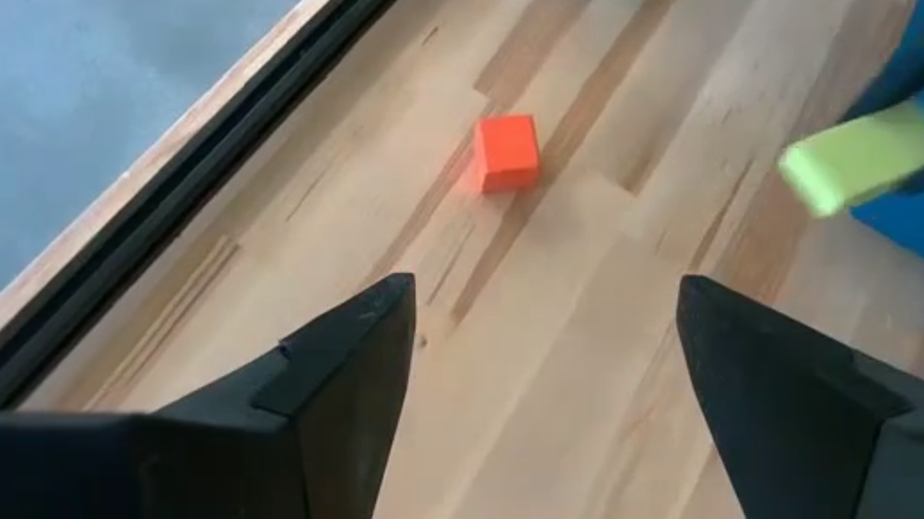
If the photo were cut along a vertical line running between the yellow-green half-round block at pixel column 844, row 164 and the orange block at pixel column 507, row 154, which piece would hold the yellow-green half-round block at pixel column 844, row 164, the left or right one?
Answer:
Right.
If the photo is flipped horizontally, on which side of the yellow-green half-round block at pixel column 844, row 164 would the orange block at pixel column 507, row 154 appear: right or left?
Answer:
Right.
